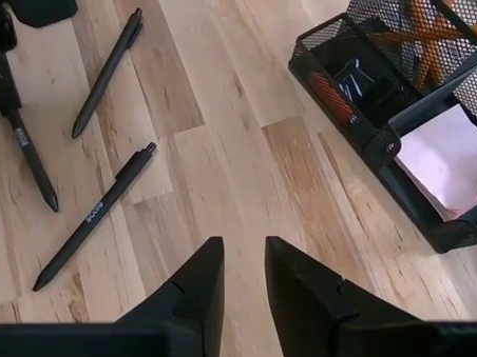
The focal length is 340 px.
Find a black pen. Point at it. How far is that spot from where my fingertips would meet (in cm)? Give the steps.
Where the fingertips would meet: pixel (250, 248), depth ≈ 10.9 cm
Black pen: pixel (136, 163), depth ≈ 27.8 cm
Ahead = object depth - fingertip depth = 27.8 - 10.9 = 16.9 cm
Right of the fingertips ≈ -7.5 cm
Down from the fingertips ≈ -4.0 cm
Distance = sqrt(ahead^2 + right^2 + down^2) = sqrt(16.9^2 + (-7.5)^2 + (-4.0)^2) = 18.9 cm
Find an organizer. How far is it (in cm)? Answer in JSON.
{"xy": [373, 99], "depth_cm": 28.3}
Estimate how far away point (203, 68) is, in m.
0.31
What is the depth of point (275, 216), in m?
0.27
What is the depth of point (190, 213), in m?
0.27
